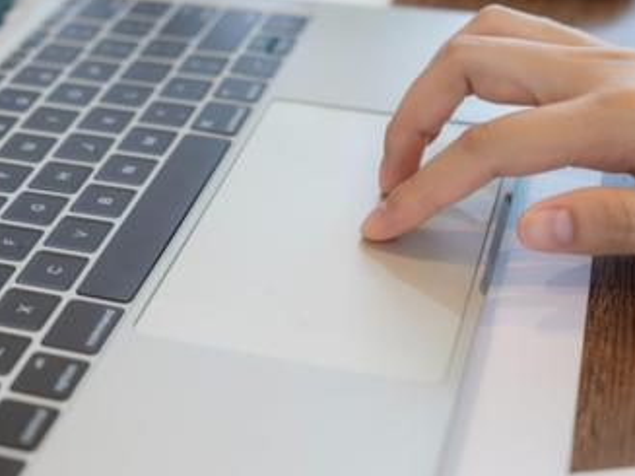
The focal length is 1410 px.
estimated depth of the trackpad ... 41.5 centimetres
